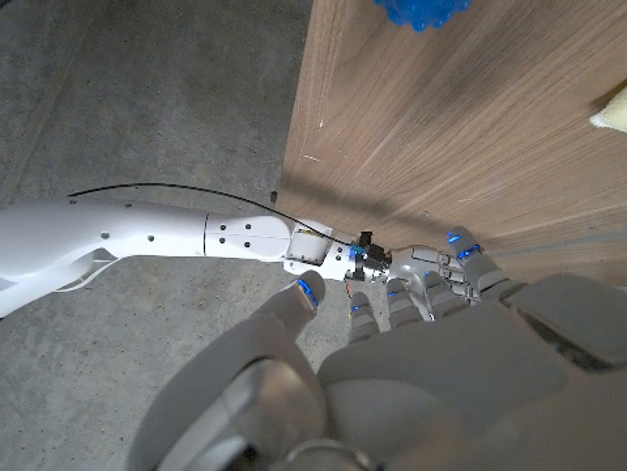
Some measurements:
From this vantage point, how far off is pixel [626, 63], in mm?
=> 174 mm
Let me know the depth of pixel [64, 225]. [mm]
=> 418 mm
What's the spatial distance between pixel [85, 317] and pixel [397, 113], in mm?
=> 899 mm
